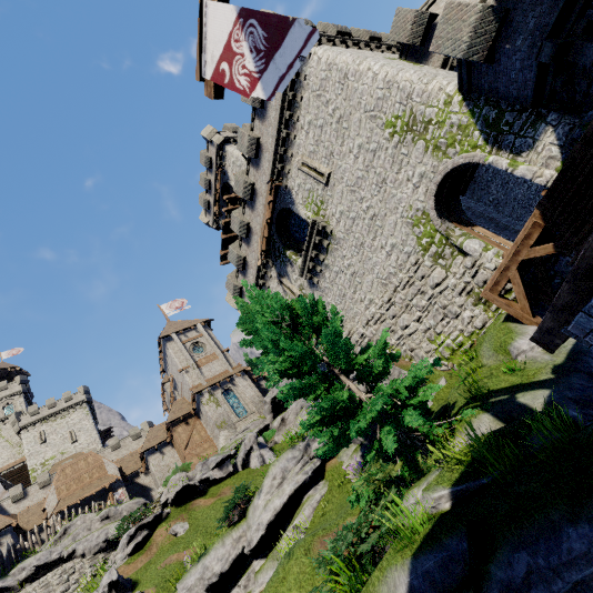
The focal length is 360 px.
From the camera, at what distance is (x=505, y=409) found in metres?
8.69

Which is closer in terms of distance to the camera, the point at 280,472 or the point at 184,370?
the point at 280,472

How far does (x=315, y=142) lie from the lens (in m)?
18.7

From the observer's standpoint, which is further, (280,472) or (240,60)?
(280,472)

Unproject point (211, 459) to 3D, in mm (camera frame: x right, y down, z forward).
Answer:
(-6081, 11387, 25579)

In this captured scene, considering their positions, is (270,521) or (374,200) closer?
(270,521)

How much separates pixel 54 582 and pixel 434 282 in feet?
96.8

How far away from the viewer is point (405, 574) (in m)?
5.42

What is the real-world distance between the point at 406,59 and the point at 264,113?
8111mm

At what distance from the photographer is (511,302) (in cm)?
1138

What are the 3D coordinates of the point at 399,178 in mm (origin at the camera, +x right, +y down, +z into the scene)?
(4506, -5287, 15706)

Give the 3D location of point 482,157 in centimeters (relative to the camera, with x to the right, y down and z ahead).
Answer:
(664, -505, 1285)

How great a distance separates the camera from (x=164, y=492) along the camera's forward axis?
24.1m

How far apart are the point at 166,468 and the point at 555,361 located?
3851 cm

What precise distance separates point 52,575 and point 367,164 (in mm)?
31668

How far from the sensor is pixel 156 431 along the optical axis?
136 feet

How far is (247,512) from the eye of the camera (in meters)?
14.4

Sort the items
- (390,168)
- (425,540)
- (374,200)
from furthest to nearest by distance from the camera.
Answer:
(374,200) → (390,168) → (425,540)

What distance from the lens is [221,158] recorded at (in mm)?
36349

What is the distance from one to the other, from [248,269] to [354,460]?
17.3 metres

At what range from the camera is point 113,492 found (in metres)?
35.0

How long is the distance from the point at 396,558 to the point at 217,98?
8.27 metres

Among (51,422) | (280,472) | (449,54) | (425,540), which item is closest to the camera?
(425,540)
